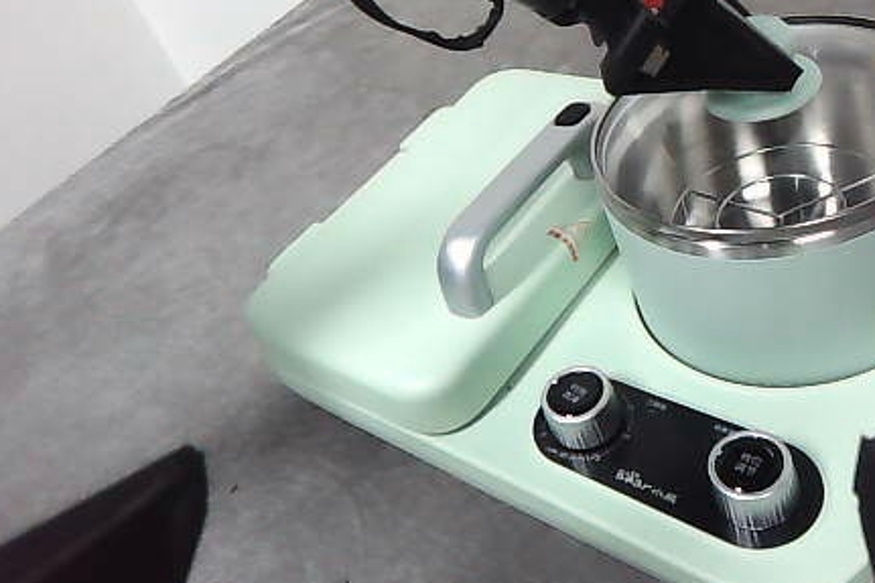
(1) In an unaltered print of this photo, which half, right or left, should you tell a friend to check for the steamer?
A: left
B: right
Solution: B
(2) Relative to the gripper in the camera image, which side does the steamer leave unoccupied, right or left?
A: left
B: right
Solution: A
